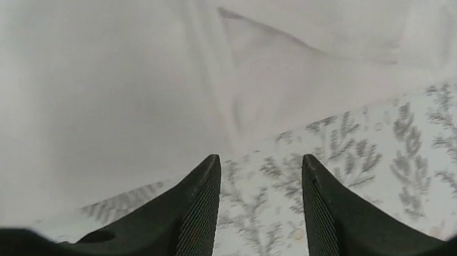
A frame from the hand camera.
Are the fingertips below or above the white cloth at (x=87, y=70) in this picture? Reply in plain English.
In the picture, the fingertips are below the white cloth at (x=87, y=70).
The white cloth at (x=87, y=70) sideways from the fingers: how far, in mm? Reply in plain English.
Estimate: 115 mm to the left.
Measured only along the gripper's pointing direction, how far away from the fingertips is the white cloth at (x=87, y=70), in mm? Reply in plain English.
107 mm.
